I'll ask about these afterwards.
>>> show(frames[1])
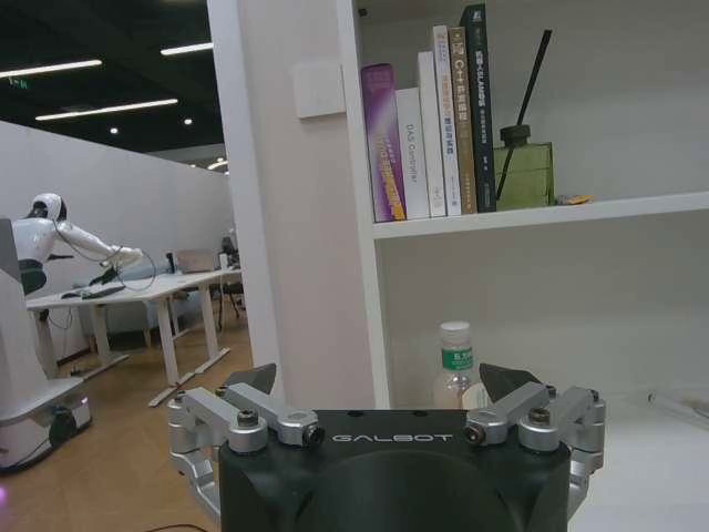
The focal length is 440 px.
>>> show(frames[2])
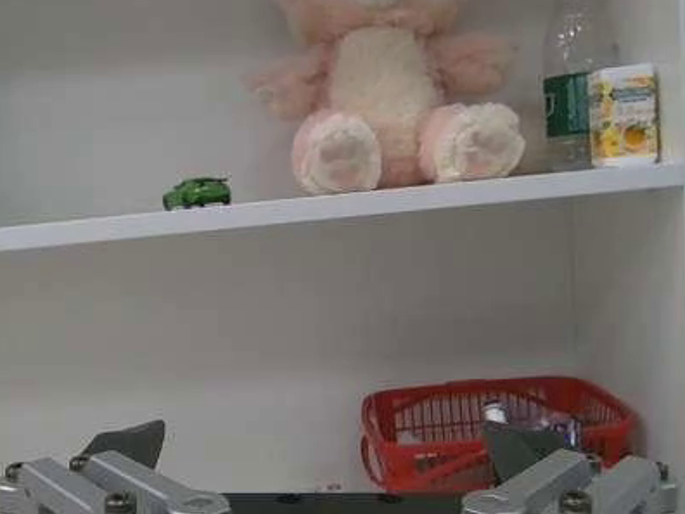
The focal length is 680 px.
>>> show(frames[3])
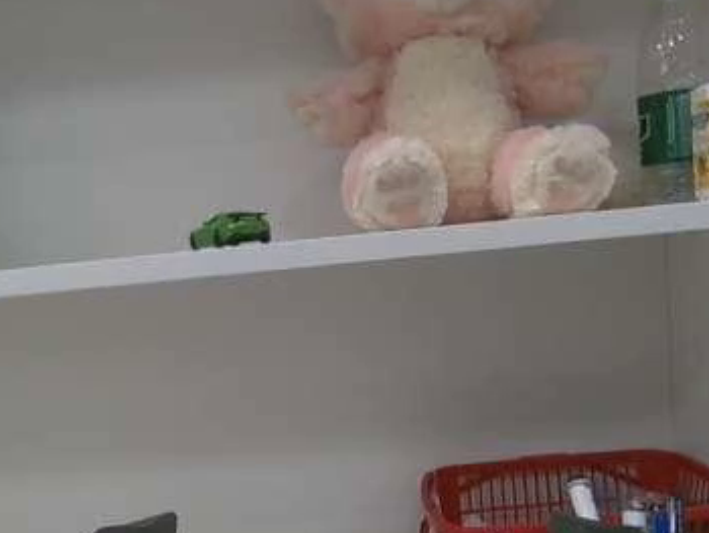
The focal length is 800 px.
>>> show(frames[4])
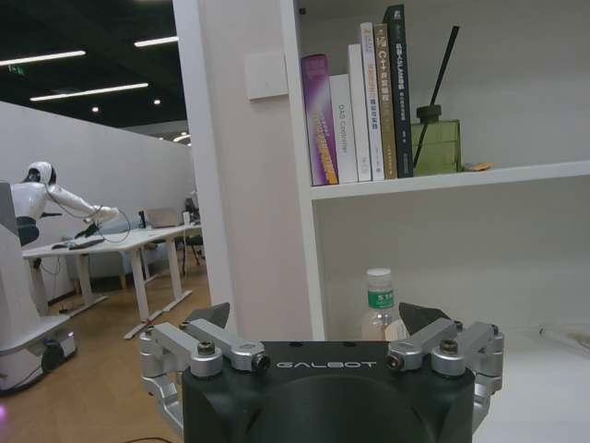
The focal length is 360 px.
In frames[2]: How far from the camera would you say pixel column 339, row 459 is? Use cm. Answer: 80 cm.
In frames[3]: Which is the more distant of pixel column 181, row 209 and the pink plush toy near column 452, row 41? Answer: Pixel column 181, row 209.
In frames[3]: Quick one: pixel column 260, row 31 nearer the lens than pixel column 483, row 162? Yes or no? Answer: No.
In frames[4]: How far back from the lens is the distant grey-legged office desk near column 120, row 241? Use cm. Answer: 314 cm.
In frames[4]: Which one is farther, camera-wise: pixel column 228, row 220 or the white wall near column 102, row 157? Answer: The white wall near column 102, row 157.
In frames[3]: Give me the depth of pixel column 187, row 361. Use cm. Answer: 77 cm.
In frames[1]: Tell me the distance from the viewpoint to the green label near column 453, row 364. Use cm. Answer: 57 cm.
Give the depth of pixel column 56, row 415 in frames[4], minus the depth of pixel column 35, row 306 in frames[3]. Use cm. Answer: 117 cm.
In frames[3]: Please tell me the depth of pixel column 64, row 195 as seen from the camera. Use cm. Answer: 77 cm.
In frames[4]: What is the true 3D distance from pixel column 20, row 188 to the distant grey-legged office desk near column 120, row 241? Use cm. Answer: 85 cm.
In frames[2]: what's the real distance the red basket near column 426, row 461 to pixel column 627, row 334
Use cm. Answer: 23 cm.
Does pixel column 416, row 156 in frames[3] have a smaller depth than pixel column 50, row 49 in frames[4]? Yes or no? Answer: Yes.
